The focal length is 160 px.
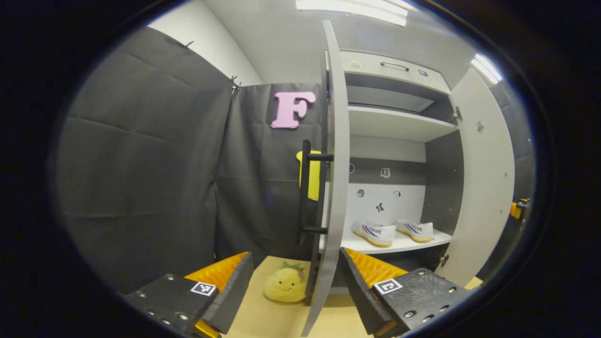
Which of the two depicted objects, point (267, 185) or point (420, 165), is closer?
point (420, 165)

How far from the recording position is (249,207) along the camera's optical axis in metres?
1.022

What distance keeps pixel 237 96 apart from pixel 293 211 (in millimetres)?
1120

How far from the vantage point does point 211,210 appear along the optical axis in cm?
98.7

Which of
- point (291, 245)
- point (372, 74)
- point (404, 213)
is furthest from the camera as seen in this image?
point (291, 245)

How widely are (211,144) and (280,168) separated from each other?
0.536 metres

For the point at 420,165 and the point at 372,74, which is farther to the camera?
the point at 420,165

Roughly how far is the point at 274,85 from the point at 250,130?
517 mm

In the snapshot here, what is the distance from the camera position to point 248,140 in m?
1.095

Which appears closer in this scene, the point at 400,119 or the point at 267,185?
the point at 400,119

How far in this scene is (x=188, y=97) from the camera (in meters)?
0.717

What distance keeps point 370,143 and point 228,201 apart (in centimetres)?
100.2

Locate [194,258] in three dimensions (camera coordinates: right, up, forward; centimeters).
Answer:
(-69.8, -66.9, 73.0)

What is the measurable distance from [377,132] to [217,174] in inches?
42.36

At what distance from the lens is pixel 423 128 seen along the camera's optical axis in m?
0.518

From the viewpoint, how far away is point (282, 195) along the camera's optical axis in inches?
40.04

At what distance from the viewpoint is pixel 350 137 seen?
0.766 m

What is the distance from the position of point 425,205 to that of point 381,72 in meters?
0.746

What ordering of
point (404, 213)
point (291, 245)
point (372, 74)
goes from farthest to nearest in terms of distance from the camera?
point (291, 245) > point (404, 213) > point (372, 74)

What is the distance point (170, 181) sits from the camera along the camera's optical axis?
659 millimetres

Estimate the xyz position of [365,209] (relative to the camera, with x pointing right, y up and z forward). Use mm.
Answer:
(328, -225, 728)

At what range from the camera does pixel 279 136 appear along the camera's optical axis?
108.9 centimetres

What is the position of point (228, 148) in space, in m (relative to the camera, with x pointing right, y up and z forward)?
(-0.527, 0.173, 1.085)
